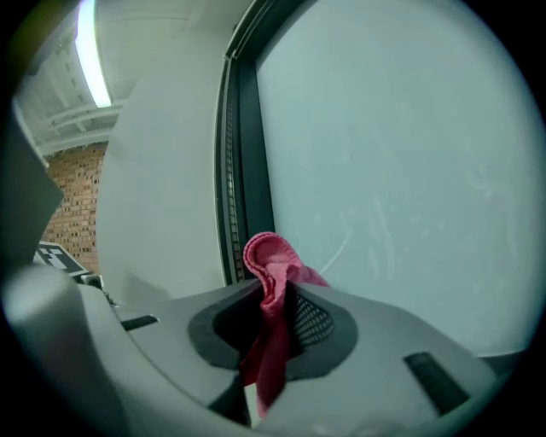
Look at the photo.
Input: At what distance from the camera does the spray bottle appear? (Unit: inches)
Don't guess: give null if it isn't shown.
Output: null
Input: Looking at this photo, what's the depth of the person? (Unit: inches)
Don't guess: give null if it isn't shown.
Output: null
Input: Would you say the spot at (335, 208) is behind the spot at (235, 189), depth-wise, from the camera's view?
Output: No.
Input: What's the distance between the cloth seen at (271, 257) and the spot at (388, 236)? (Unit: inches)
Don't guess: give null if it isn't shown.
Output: 4.4 inches.
